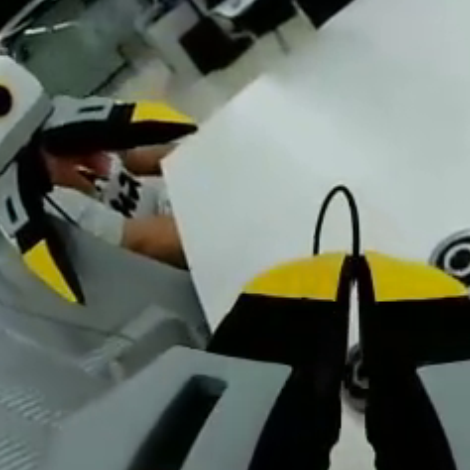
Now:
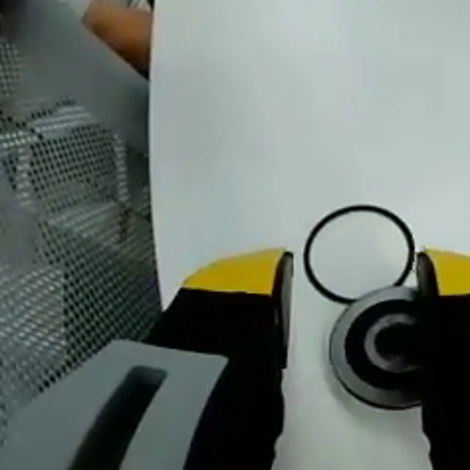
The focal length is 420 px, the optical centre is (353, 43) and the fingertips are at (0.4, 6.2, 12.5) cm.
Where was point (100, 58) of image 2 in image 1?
[147, 268]
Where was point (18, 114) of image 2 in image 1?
[110, 326]
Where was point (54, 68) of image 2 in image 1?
[118, 286]
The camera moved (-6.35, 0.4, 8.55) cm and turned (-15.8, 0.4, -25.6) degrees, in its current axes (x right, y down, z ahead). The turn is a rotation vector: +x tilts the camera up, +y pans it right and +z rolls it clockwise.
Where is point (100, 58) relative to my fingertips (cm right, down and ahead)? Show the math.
In image 1: (147, 268)
Lens distortion: too large to triangulate
Depth by eye ≈ 23.6 cm
Right of the camera ≈ -16.4 cm
Down from the camera ≈ 1.0 cm
Offset = (right, down, depth) − fingertips = (-16.4, 1.0, 23.6) − (0.4, 6.2, 12.5) = (-16.8, -5.2, 11.1) cm
Between the fingers? no
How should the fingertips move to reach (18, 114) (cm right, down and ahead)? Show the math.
In image 1: (110, 326)
Lens distortion: too large to triangulate
Depth by eye ≈ 15.6 cm
Right of the camera ≈ -16.5 cm
Down from the camera ≈ 3.5 cm
Offset = (right, down, depth) − fingertips = (-16.5, 3.5, 15.6) − (0.4, 6.2, 12.5) = (-16.9, -2.7, 3.1) cm
Between the fingers? no
